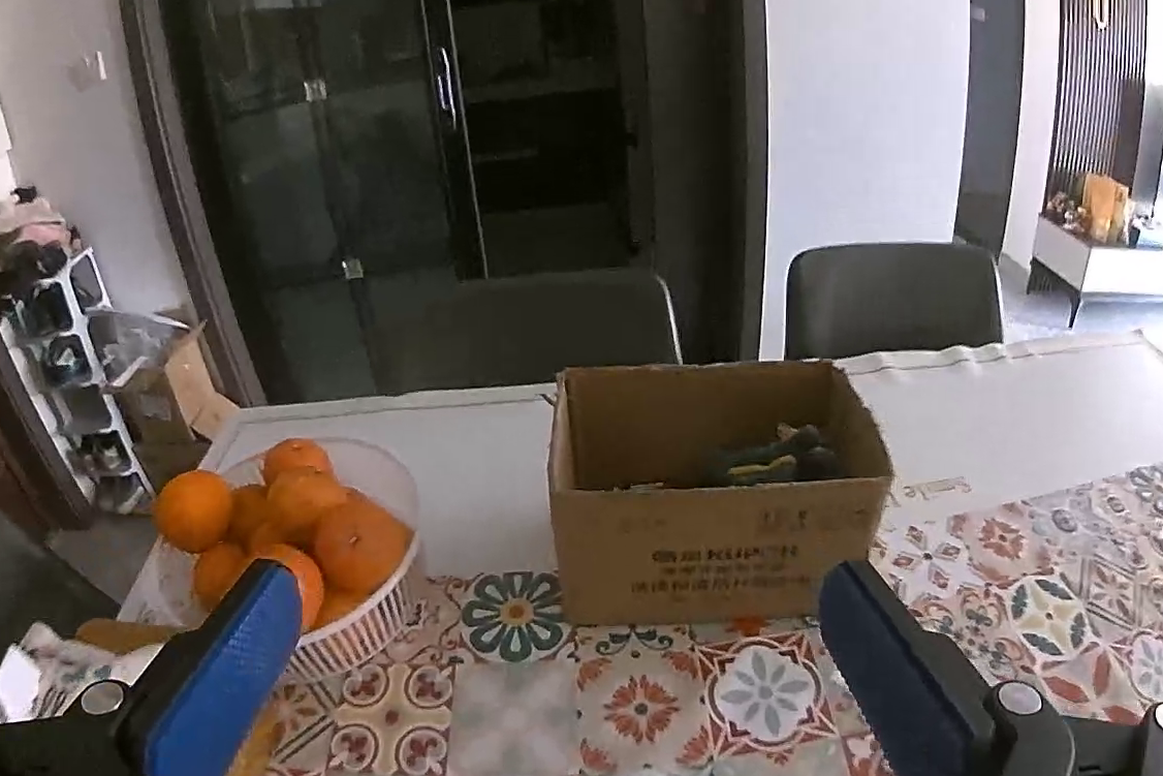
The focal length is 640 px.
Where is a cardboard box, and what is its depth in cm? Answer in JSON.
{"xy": [718, 510], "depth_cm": 39.2}
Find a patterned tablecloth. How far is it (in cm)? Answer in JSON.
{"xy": [527, 727], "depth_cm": 40.8}
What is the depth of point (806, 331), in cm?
79.6
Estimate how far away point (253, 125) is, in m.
1.429
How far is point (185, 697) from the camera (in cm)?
7.1
